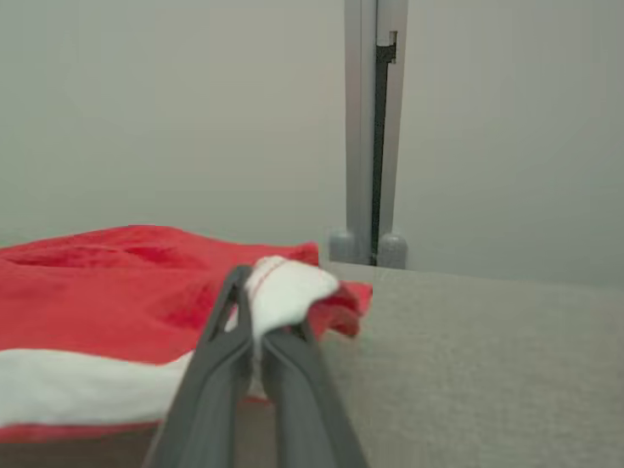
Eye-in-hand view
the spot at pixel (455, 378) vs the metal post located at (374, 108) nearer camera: the spot at pixel (455, 378)
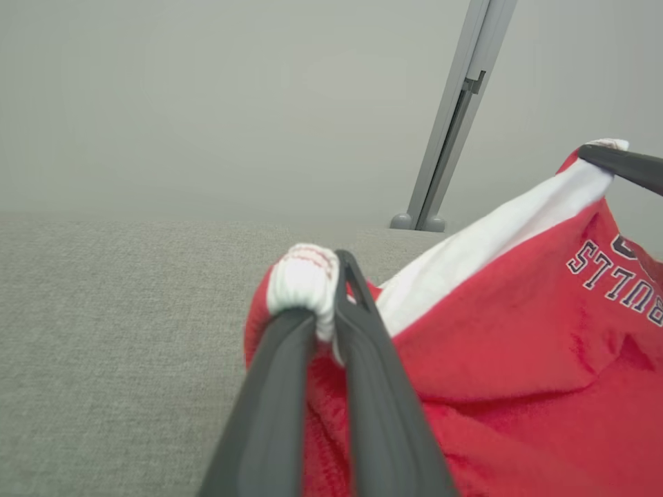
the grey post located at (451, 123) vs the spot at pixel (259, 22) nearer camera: the spot at pixel (259, 22)
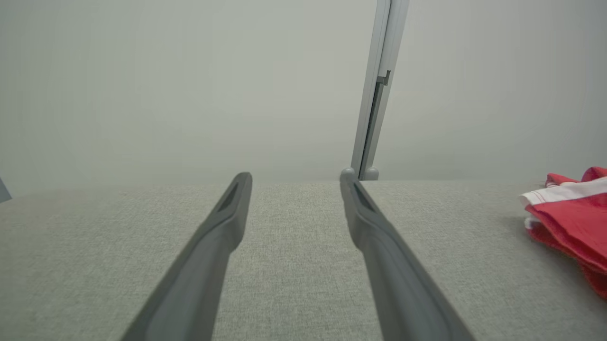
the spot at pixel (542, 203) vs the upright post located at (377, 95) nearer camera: the spot at pixel (542, 203)
